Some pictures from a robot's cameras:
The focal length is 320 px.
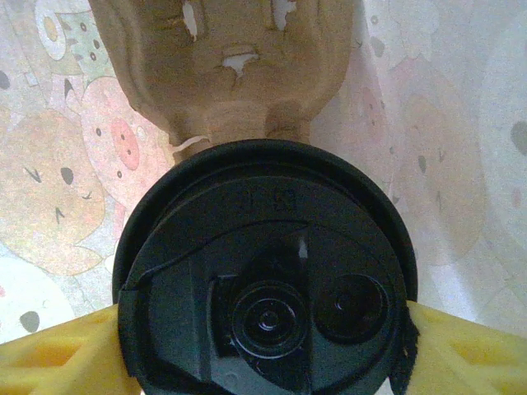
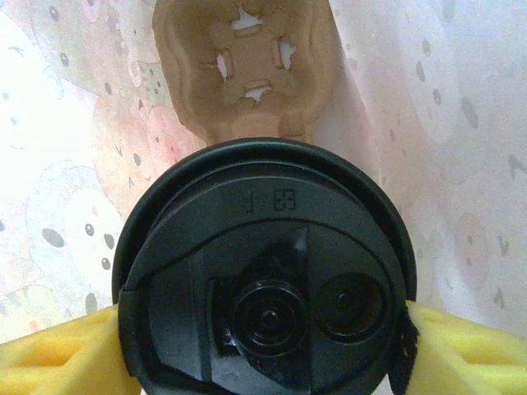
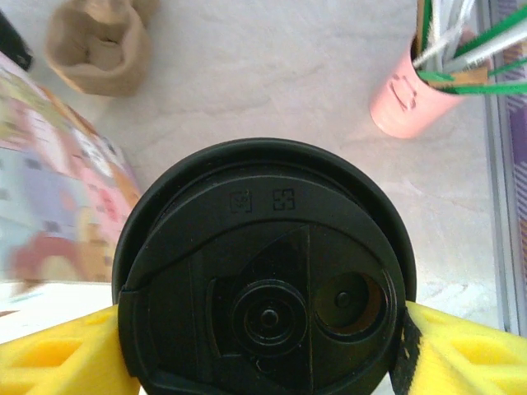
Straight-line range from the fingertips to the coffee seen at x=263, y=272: 0.024 meters.
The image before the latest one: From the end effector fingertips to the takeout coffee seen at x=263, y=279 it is 0.023 meters.
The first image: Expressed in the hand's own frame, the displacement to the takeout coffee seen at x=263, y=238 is 0.000 meters left, 0.029 meters up and 0.002 meters back.
